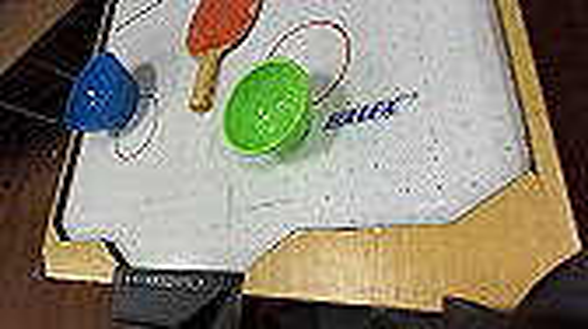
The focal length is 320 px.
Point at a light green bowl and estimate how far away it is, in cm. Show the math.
Location: (271, 106)
Opposite edges: (267, 61), (267, 152)
Apparent size = 152 - 61 = 91 px
Physical size ≈ 10.4 cm
Depth = focal length * physical size / apparent size = 320 * 10.4 / 91 = 36.6 cm
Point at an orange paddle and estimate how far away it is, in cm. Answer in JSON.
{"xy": [222, 33], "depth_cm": 49.9}
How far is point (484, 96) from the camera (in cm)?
26.6
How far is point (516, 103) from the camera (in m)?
0.251
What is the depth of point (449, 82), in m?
0.286
